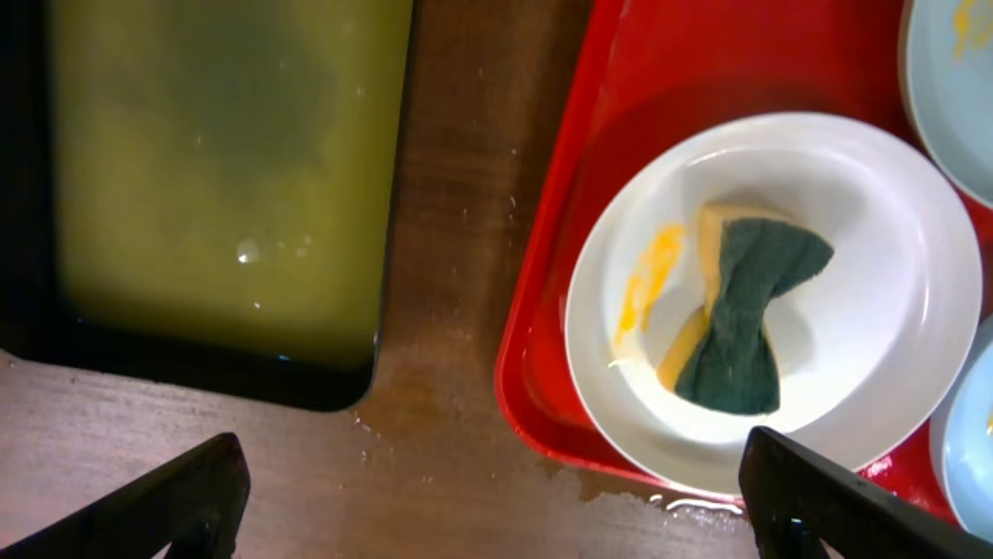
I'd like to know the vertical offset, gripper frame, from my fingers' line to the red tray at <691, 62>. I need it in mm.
Up 61 mm

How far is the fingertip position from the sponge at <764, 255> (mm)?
170 mm

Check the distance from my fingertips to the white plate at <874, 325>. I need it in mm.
246 mm

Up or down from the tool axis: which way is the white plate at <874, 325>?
Down

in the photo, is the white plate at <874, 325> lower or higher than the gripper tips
Higher

